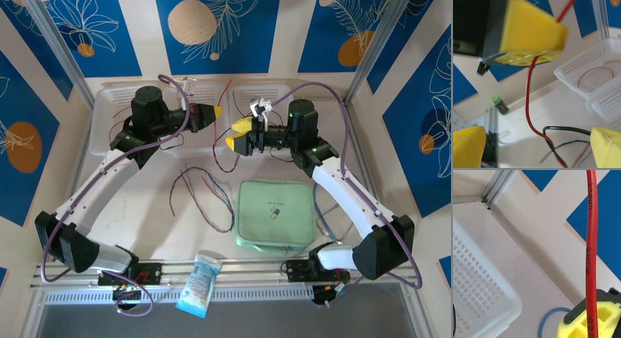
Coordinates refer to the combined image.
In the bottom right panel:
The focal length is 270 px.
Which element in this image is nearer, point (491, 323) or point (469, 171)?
point (491, 323)

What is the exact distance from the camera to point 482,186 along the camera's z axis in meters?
0.855

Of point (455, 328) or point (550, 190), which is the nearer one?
point (455, 328)

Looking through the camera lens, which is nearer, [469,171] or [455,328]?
[455,328]

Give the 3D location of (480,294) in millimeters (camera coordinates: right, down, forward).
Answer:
(-104, 76, 535)

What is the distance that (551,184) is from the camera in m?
0.779

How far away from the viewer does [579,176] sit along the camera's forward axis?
2.383 feet

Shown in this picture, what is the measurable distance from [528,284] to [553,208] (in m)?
0.237

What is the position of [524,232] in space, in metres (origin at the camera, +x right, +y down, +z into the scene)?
(-0.036, -0.069, 0.869)

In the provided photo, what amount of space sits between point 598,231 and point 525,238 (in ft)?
0.815

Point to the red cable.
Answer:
(590, 260)

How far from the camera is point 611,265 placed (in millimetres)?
735

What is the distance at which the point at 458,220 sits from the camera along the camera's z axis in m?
0.723

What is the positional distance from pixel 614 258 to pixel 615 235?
0.066 m

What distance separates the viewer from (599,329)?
163 mm

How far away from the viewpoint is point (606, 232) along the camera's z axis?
72.0cm

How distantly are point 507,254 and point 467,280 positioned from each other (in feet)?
0.706

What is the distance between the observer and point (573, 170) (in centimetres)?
73.2
